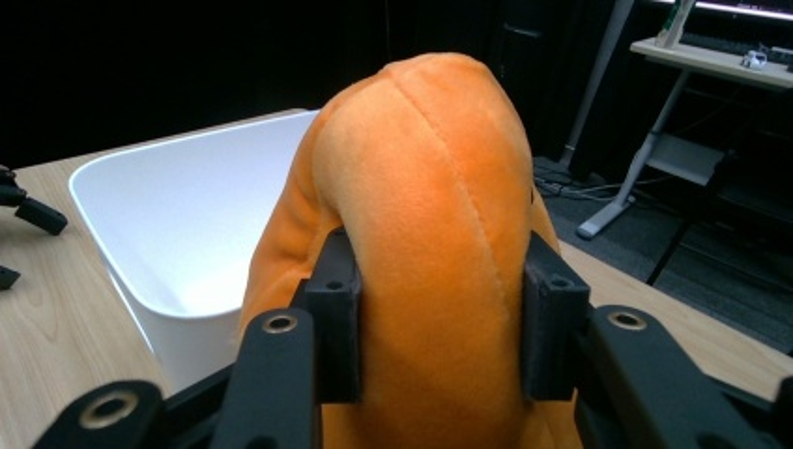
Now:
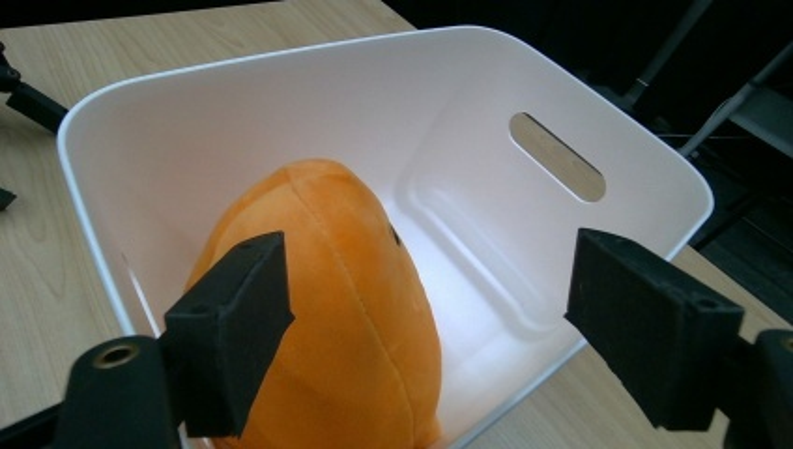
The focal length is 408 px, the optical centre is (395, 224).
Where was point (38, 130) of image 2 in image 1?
[36, 233]
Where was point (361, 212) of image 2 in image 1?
moved
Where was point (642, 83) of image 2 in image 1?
[570, 148]
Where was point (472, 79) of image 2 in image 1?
hidden
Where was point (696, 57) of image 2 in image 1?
[605, 120]
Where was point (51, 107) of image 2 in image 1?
[48, 211]
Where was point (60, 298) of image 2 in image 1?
[53, 341]
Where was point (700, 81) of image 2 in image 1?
[615, 138]
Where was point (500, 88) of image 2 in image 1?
hidden
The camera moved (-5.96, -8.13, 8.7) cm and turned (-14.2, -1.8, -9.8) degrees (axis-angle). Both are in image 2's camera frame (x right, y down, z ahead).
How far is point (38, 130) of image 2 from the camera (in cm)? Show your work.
In image 1: (36, 233)
Lens distortion: small
Without the rotation = (36, 233) rotated by (14.2, 1.8, 9.8) degrees = (55, 70)
Parallax in y = 70 - 130 = -60 px
Pixels from centre = 70 - 224 = -154 px
Depth = (focal length * move down - pixels from centre * move ahead) / parallax = (408 * (-8.13) - (-154) * 8.7) / (-60) = (-3317.04 - (-1339.8)) / (-60) = -1977.24 / (-60) = 33.0 cm
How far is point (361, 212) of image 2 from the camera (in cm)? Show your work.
In image 1: it moved, so can't triangulate
Estimated depth ~ 15.2 cm
